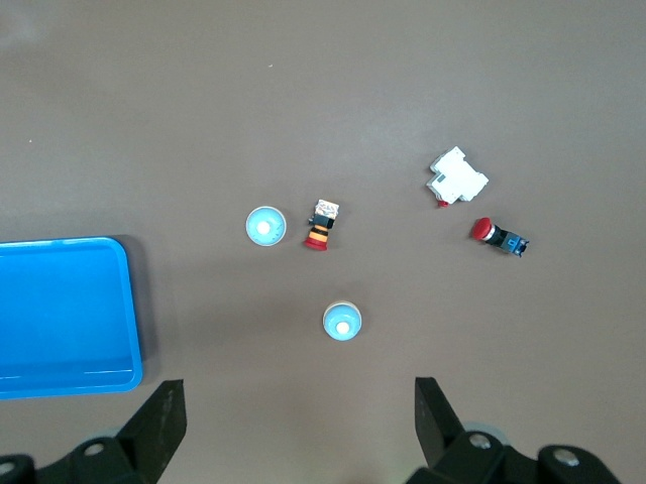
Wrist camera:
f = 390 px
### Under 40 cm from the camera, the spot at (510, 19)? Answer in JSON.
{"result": false}

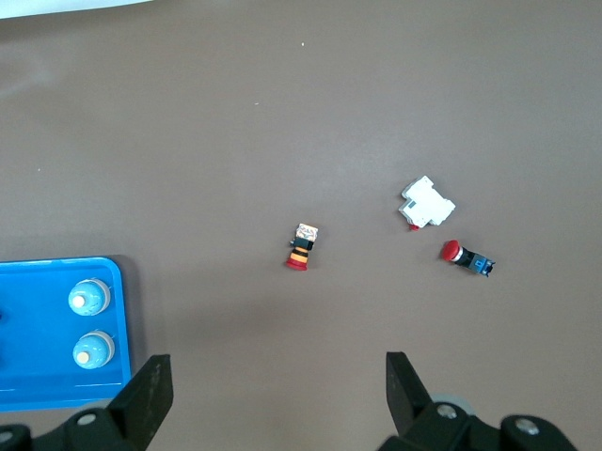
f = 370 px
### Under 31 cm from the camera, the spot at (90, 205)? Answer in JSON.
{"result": false}

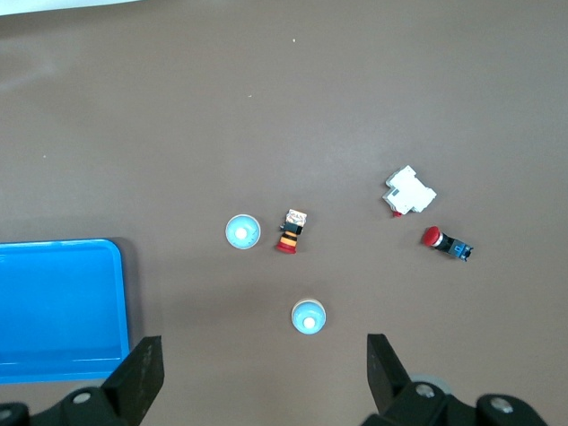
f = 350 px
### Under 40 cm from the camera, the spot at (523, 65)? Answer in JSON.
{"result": false}

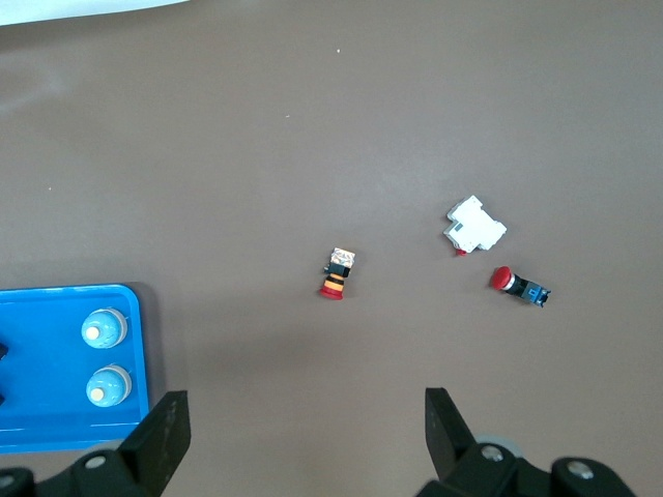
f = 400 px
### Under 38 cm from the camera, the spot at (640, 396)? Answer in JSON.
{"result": false}

